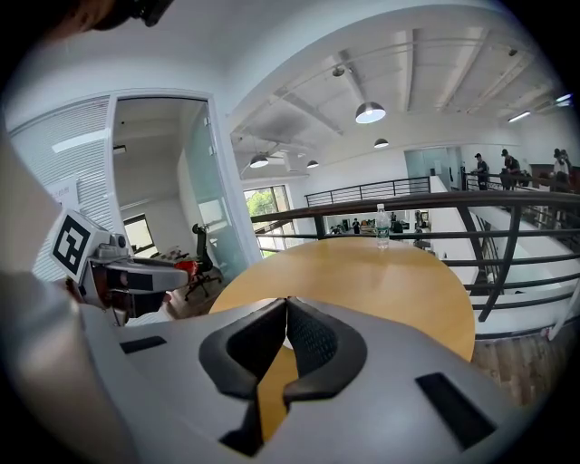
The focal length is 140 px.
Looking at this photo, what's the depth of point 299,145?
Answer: It's 5.41 metres away.
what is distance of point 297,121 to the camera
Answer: About 3.89 metres.
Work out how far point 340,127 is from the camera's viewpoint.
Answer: Roughly 4.84 metres.
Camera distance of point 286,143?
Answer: I'd estimate 4.94 metres.
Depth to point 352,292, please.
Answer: Somewhere near 0.43 metres.
